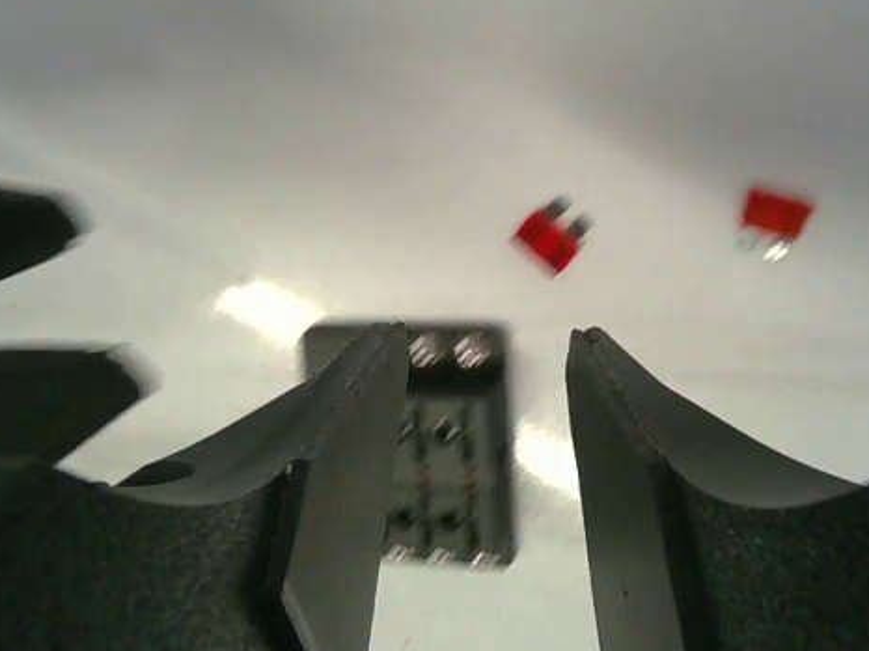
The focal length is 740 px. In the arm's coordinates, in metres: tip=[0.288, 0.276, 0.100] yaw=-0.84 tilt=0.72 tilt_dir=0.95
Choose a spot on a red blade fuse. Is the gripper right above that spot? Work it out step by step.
Red blade fuse: at (774, 221)
Where the gripper would land: (535, 263)
Error right in the image ≈ 0.071 m
Error up in the image ≈ 0.015 m
Image right, in the arm's axes = (cos(yaw), sin(yaw)) = (cos(-0.84), sin(-0.84)) = (0.667, -0.745)
Image up, in the arm's axes = (-sin(yaw), cos(yaw)) = (0.745, 0.667)
Move = error right × image right + error up × image up = 0.071 × (0.667, -0.745) + 0.015 × (0.745, 0.667) = (0.059, -0.043) m
Target = tip + move = (0.288, 0.276) + (0.059, -0.043) = (0.347, 0.233) m
Length of the move = √(0.059² + (-0.043)²) = 0.073 m
Lined up (within 0.02 m)? 0.073 ≥ 0.02, so no
